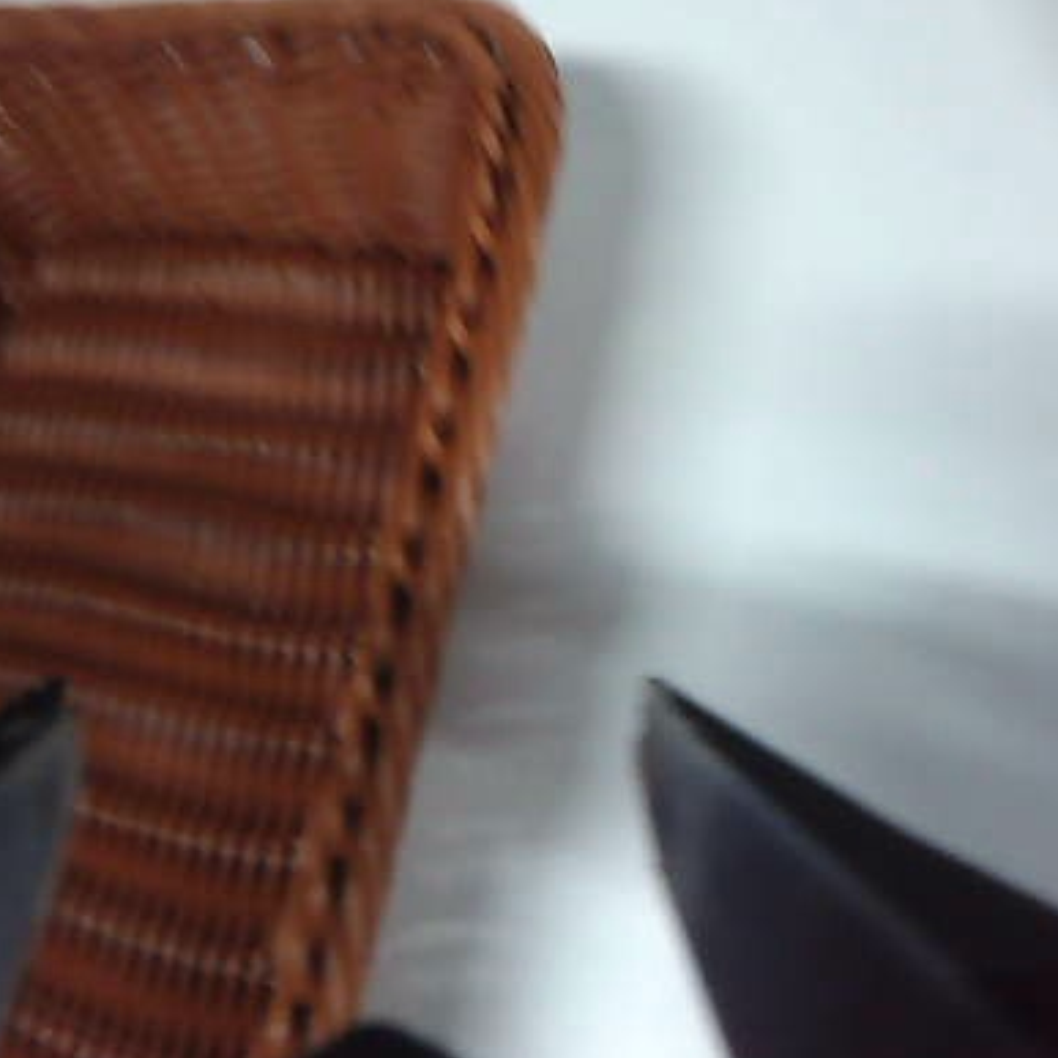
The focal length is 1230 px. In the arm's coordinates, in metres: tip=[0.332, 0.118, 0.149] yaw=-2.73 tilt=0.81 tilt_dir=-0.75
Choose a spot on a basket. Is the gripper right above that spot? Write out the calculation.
Basket: pixel (176, 452)
Spot straight below the gripper: (594, 816)
Offset right in the picture ≈ -0.095 m
Offset up in the picture ≈ 0.086 m
Picture right, in the arm's axes = (cos(yaw), sin(yaw)) = (cos(-2.73), sin(-2.73)) = (-0.916, -0.400)
Picture up, in the arm's axes = (-sin(yaw), cos(yaw)) = (0.400, -0.916)
Move = offset right × picture right + offset up × picture up = -0.095 × (-0.916, -0.400) + 0.086 × (0.400, -0.916) = (0.121, -0.041) m
New position = tip + move = (0.332, 0.118) + (0.121, -0.041) = (0.453, 0.077) m
Length of the move = √(0.121² + (-0.041)²) = 0.128 m
Lined up (within 0.02 m)? 0.128 ≥ 0.02, so no
